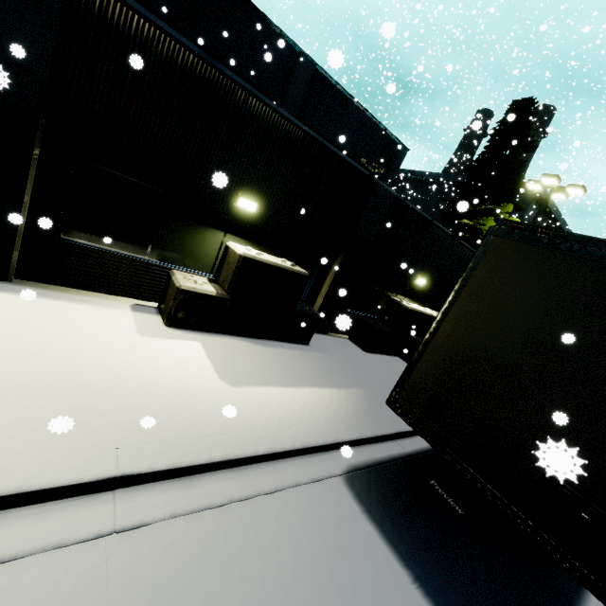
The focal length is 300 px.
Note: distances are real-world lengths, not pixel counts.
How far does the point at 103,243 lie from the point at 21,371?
325 cm

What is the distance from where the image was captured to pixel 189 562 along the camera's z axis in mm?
2801

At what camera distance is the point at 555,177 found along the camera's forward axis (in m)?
14.1

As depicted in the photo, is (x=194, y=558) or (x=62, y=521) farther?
(x=194, y=558)

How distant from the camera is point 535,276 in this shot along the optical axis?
132 inches

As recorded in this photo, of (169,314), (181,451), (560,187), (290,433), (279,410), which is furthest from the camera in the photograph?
(560,187)

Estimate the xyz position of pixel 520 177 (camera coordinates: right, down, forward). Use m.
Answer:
(12.04, -6.95, 16.78)

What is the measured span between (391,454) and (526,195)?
116 feet

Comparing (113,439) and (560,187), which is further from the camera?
(560,187)

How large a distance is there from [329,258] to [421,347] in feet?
18.2

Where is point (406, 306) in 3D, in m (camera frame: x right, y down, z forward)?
(3.60, 0.12, 10.53)

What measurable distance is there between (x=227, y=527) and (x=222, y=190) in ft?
20.2

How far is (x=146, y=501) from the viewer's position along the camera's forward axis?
3.07 meters

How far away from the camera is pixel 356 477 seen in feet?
15.7

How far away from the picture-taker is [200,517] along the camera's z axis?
3219 millimetres

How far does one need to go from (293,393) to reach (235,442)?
1965mm

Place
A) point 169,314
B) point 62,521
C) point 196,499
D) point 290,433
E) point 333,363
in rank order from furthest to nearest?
1. point 333,363
2. point 169,314
3. point 290,433
4. point 196,499
5. point 62,521

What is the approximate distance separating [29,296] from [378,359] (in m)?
8.92

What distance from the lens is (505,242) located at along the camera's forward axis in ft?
12.1

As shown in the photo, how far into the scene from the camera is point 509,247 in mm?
3625

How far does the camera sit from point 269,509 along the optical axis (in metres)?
3.63

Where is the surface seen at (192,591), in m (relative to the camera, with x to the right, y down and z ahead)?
(-0.95, 2.48, 2.61)

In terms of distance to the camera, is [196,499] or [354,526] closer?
[196,499]
